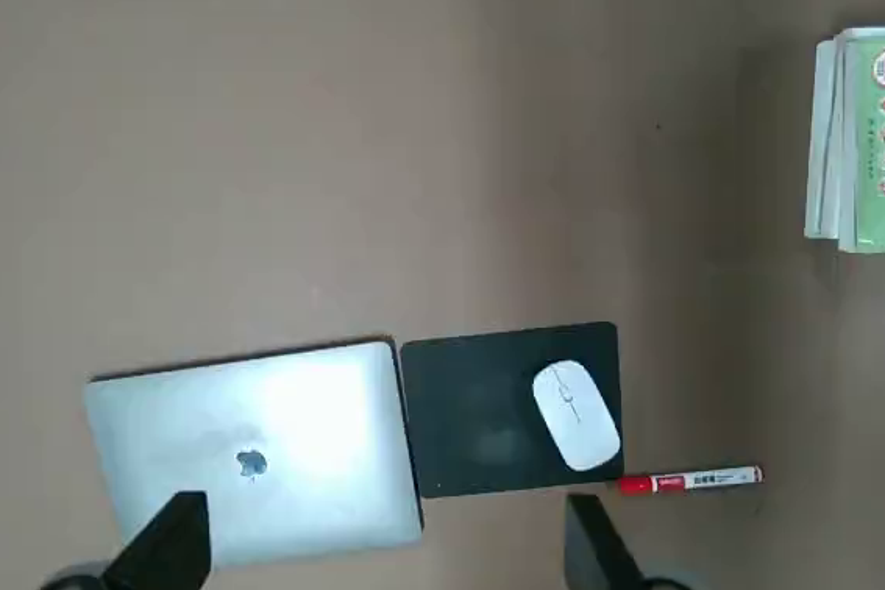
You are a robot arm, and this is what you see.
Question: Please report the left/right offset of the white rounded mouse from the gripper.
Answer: right by 13.6 centimetres

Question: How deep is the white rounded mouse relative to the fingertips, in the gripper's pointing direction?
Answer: around 40.4 centimetres

